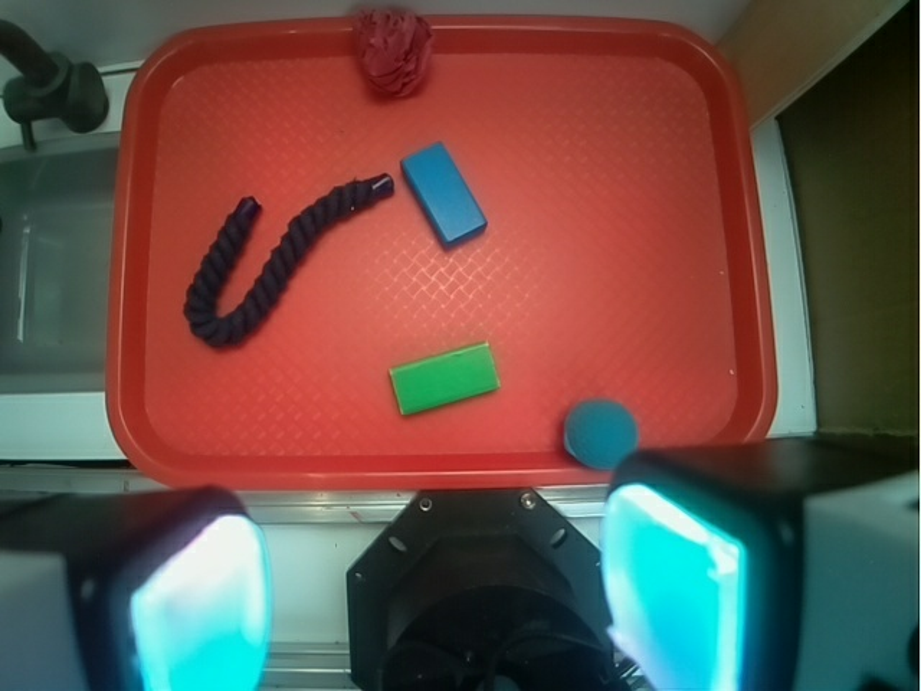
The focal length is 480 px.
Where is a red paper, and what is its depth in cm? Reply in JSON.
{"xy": [393, 51], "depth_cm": 30.2}
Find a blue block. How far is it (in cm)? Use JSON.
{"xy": [442, 193], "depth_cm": 30.6}
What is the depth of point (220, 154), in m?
0.319
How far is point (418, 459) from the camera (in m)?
0.298
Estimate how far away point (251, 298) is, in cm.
30.0
